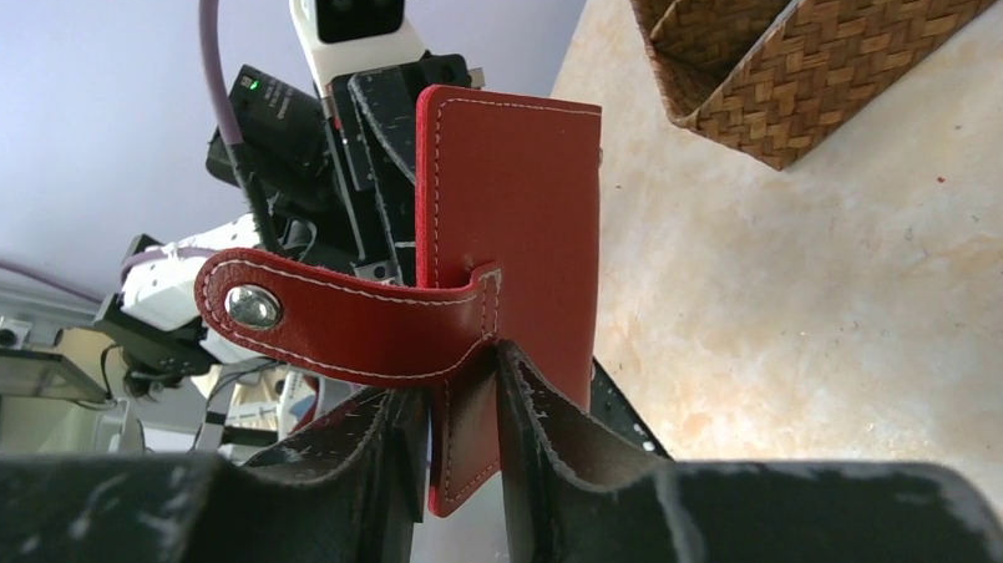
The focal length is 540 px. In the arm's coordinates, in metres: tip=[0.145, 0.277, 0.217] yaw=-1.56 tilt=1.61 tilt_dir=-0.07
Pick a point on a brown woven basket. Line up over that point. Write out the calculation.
Brown woven basket: at (780, 46)
Where the gripper would land: (943, 480)
Offset right in the picture ≈ 0.080 m (measured parallel to the ground, though from here the point appears left of the landing spot)
Offset up in the picture ≈ 0.161 m
Picture right, in the arm's axes = (cos(yaw), sin(yaw)) = (cos(-1.56), sin(-1.56)) = (0.011, -1.000)
Picture up, in the arm's axes = (-sin(yaw), cos(yaw)) = (1.000, 0.011)
Move = offset right × picture right + offset up × picture up = 0.080 × (0.011, -1.000) + 0.161 × (1.000, 0.011) = (0.162, -0.078) m
Goal = tip + move = (0.145, 0.277) + (0.162, -0.078) = (0.307, 0.199) m
Distance to move = √(0.162² + (-0.078)²) = 0.180 m
Already lined up (within 0.02 m)? 0.180 ≥ 0.02, so no
